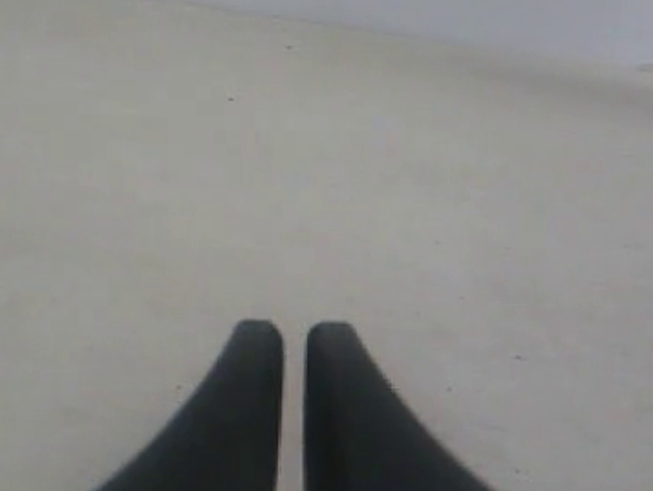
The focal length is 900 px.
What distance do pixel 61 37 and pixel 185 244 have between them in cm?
25.2

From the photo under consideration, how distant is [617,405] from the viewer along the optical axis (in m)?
0.423

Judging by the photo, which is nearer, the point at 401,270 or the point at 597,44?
the point at 401,270

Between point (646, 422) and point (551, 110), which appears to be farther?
point (551, 110)

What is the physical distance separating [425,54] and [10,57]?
0.323 metres

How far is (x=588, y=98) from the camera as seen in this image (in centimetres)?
71.5

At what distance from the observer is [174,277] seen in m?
0.438

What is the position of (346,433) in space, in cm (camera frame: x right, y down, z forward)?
(0.2, 1.7, 8.5)

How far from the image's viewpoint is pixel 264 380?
0.099 m

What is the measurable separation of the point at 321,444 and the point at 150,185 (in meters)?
0.425

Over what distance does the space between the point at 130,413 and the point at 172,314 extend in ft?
0.206

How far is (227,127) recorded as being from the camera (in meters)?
0.568

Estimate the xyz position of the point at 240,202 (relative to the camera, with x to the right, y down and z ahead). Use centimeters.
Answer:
(-4.8, -2.4, 50.0)

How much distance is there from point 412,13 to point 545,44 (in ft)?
0.396

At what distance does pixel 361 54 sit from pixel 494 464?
1.326 feet

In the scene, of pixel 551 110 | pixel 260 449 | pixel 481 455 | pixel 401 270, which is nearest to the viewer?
pixel 260 449

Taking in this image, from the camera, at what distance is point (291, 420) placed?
0.338 ft

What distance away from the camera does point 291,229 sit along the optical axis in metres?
0.488

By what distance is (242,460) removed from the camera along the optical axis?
81mm

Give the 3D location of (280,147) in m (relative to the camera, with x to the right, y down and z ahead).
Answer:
(-0.029, -0.061, 0.560)

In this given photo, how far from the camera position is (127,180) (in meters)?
0.498

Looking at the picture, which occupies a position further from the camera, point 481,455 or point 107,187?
point 107,187

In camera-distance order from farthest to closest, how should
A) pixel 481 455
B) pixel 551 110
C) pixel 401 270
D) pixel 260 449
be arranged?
pixel 551 110
pixel 401 270
pixel 481 455
pixel 260 449
